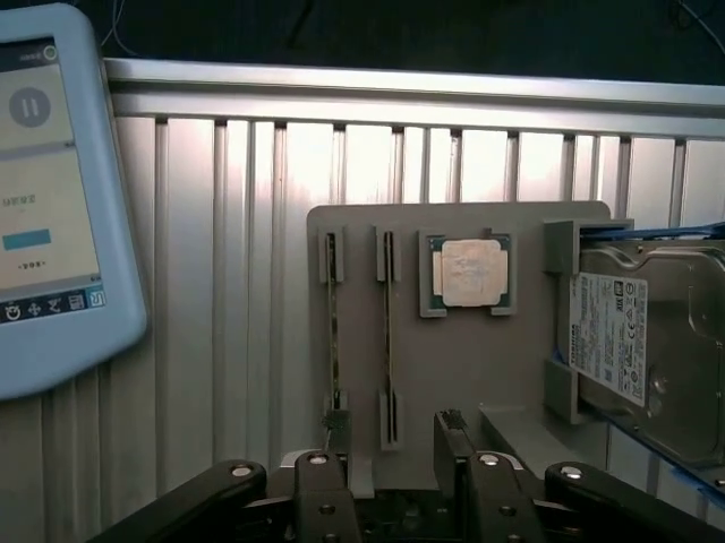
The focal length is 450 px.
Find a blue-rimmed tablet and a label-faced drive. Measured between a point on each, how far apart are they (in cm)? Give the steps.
Blue-rimmed tablet: at (45, 192), depth ~ 26.7 cm
Label-faced drive: at (640, 352), depth ~ 21.6 cm
Difference across the image ~ 33.9 cm
Depth difference = 26.7 - 21.6 = 5.1 cm
Straight-line distance = sqrt(difference across the image**2 + depth difference**2) = sqrt(33.9**2 + 5.1**2) = 34.3 cm
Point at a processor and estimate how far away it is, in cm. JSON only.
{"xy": [470, 273], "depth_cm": 29.1}
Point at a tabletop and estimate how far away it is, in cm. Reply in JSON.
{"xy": [228, 226], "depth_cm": 30.3}
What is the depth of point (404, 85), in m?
0.30
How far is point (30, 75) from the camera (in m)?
0.27
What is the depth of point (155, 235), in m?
0.30
